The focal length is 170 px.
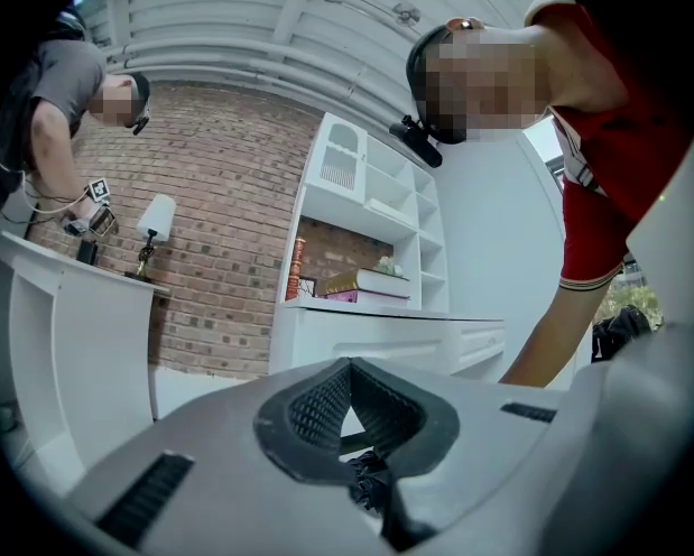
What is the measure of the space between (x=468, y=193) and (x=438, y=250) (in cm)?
68.3

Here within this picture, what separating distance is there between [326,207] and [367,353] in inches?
29.85

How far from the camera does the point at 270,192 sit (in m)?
0.90

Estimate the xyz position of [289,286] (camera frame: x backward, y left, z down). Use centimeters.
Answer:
(-61.6, 21.4, 3.2)

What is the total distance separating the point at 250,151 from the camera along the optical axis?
2.823 feet

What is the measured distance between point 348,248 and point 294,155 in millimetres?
774

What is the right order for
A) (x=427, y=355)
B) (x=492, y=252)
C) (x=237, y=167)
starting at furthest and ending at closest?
(x=492, y=252) > (x=237, y=167) > (x=427, y=355)

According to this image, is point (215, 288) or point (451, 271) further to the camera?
point (451, 271)

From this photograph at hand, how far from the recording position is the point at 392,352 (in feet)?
0.99

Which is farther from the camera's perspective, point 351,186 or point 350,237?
point 350,237

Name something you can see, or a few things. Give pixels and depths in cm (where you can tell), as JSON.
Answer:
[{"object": "table lamp", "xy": [154, 223]}, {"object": "marker cube", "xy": [96, 192]}, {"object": "brick wall", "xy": [210, 203], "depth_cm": 72.6}, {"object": "white counter", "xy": [64, 326]}]

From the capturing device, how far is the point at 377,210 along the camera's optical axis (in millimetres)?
840

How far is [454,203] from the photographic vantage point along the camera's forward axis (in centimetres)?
132.1

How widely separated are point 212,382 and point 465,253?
6.019 ft

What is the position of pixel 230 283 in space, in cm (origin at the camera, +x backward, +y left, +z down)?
(-73.9, 57.5, 2.6)

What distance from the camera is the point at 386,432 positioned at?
6.7 centimetres

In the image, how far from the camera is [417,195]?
1.07m

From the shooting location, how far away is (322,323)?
24.9 centimetres
